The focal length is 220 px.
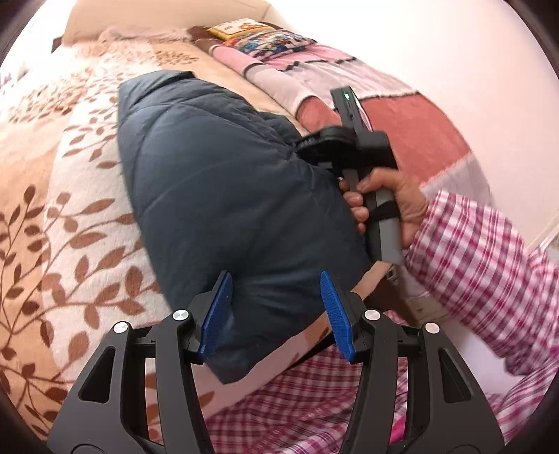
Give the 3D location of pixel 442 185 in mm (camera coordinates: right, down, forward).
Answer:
(503, -116, 498)

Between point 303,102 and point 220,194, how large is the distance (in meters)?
0.538

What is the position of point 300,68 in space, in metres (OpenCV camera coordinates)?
(0.099, -0.653, 0.726)

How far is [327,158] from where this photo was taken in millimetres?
213

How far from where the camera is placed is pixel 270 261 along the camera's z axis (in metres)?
0.133

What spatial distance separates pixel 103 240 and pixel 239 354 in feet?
0.559

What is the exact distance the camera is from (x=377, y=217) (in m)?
0.195

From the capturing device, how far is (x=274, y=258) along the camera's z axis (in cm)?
13.5

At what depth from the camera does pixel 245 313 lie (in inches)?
4.68

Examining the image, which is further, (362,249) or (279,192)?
(362,249)

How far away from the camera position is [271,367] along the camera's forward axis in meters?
0.186

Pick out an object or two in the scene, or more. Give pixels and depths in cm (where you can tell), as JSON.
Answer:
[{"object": "dark blue padded jacket", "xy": [224, 196], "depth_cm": 13.2}, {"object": "bed", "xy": [63, 217]}, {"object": "pink checked sleeve", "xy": [468, 251]}]

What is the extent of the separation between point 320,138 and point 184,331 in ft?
0.650

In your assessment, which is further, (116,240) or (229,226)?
(116,240)

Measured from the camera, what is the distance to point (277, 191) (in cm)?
14.6

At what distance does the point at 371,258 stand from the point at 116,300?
0.785 ft

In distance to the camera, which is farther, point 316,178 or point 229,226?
point 316,178

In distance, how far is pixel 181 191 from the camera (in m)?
0.129
